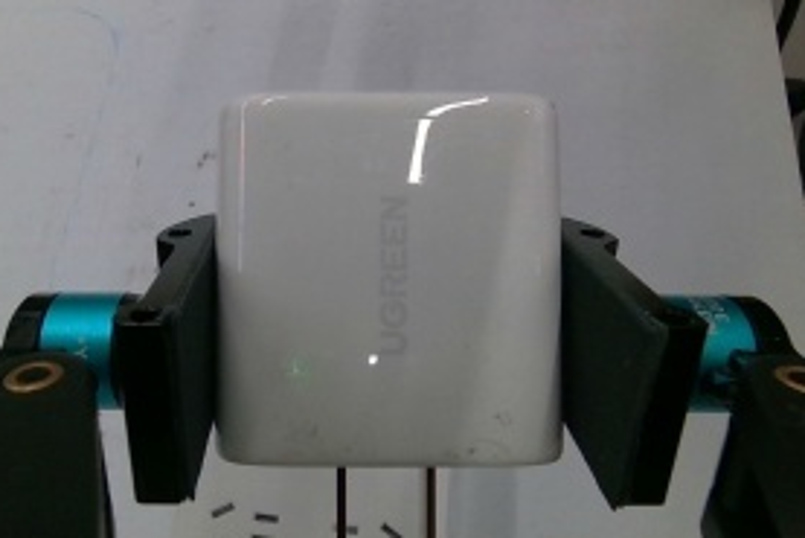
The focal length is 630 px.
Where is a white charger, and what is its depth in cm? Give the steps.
Position in the image: (387, 248)
Endpoints: (389, 94), (389, 463)
Apparent size = 463 - 94 = 369 px
Real size ≈ 4.8 cm
Depth = focal length × real size / apparent size = 630 × 4.8 / 369 = 8.2 cm
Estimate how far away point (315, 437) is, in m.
0.079
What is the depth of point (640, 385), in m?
0.064
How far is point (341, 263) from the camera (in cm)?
7.7
